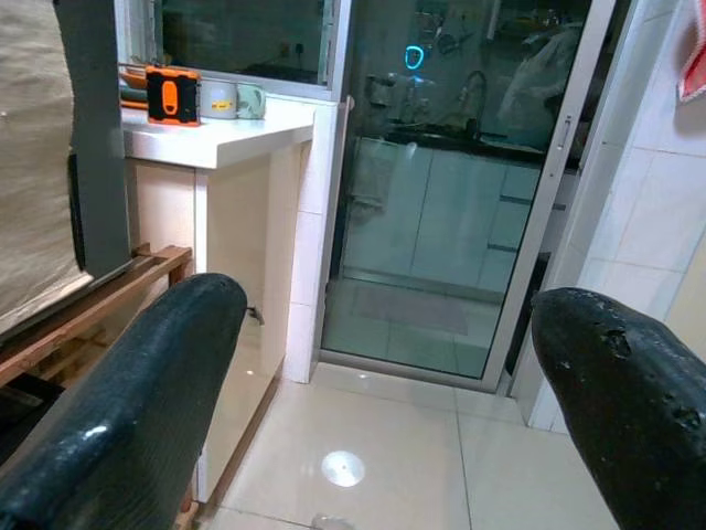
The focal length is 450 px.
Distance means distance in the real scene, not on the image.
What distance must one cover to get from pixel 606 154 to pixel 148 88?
1006 millimetres

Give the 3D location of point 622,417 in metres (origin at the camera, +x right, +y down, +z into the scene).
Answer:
(0.044, 0.025, 0.072)

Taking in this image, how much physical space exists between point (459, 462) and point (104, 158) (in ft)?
3.430

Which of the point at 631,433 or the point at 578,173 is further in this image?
the point at 578,173

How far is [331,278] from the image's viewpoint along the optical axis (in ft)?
4.536

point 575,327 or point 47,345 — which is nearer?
point 575,327

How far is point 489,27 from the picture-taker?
108.7 centimetres

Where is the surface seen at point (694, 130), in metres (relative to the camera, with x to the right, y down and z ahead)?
(0.760, -0.290, 0.986)

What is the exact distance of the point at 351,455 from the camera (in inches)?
43.47

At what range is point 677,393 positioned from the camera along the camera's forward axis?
62 mm

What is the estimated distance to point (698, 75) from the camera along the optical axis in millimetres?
914

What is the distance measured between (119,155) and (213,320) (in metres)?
0.518

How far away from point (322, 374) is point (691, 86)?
3.780ft

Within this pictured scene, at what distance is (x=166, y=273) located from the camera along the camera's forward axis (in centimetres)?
63.3

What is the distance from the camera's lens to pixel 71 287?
1.510ft

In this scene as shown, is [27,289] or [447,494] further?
[447,494]

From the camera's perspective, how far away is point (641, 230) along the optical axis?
105.6 centimetres

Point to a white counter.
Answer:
(221, 128)
